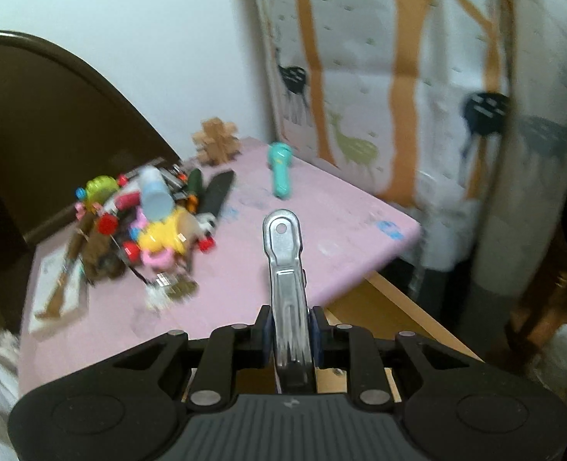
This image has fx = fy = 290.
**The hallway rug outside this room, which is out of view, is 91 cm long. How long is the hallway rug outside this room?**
The hallway rug is 91 cm long.

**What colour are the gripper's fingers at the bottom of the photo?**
The gripper's fingers are black.

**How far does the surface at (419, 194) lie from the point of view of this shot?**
11 inches.

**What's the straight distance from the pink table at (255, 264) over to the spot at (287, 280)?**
5 inches.

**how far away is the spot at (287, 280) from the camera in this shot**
6 inches.

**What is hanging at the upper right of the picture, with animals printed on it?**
A patterned curtain

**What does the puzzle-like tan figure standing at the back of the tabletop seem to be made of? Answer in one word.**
Wood

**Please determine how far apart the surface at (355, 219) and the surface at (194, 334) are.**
8 inches.

